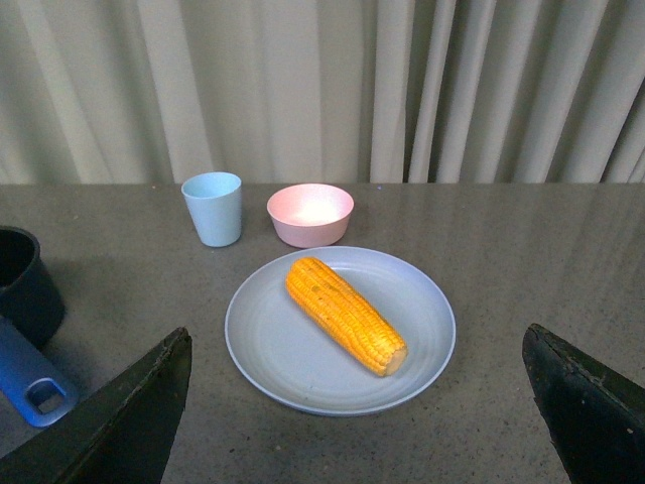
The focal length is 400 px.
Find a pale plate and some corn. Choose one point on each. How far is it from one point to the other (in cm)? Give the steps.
Pale plate: pixel (262, 353), depth ≈ 38.2 cm
Corn: pixel (348, 314), depth ≈ 36.8 cm
Gap across the image ≈ 9.0 cm
Depth gap = 38.2 − 36.8 = 1.4 cm
Straight-line distance = √(gap across the image² + depth gap²) = √(9.0² + 1.4²) = 9.1 cm
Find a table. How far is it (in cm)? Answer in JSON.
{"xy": [525, 273], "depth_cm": 49.4}
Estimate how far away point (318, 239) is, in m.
0.53
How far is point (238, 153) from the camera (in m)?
0.72
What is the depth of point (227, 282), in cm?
48.3
